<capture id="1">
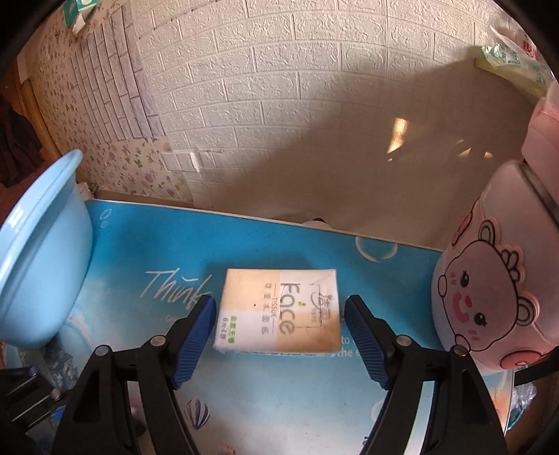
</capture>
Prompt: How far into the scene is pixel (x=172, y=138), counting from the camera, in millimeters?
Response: 634 millimetres

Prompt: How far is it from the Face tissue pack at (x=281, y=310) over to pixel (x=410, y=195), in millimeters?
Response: 572 millimetres

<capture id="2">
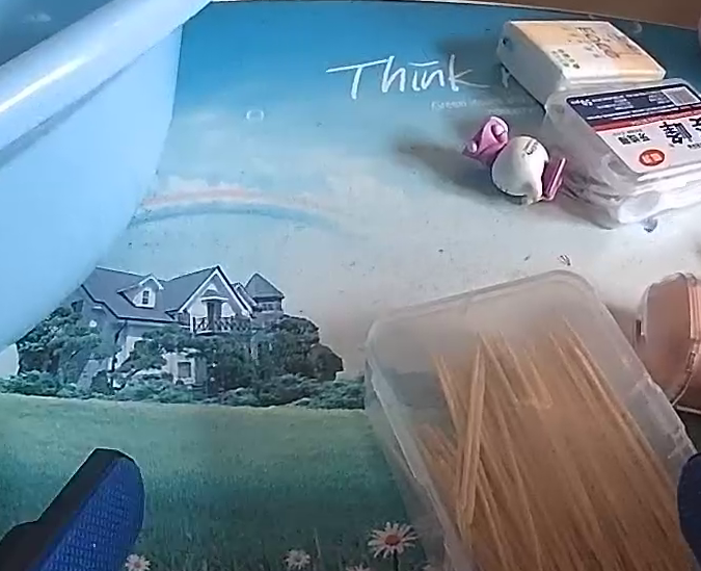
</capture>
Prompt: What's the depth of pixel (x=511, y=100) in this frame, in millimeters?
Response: 280 millimetres

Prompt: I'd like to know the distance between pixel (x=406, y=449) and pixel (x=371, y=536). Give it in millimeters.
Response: 24 millimetres

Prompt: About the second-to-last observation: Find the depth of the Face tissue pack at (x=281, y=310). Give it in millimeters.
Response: 102 millimetres

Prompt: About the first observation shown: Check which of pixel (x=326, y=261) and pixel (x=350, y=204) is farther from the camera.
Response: pixel (x=350, y=204)

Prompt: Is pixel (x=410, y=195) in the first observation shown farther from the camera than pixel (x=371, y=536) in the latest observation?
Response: yes

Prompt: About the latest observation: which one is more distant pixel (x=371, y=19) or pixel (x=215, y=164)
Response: pixel (x=371, y=19)

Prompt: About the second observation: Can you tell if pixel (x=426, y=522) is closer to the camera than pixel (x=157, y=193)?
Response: yes

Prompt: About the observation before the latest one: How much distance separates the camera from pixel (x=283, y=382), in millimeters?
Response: 97 millimetres

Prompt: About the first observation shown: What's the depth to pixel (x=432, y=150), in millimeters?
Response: 386 millimetres

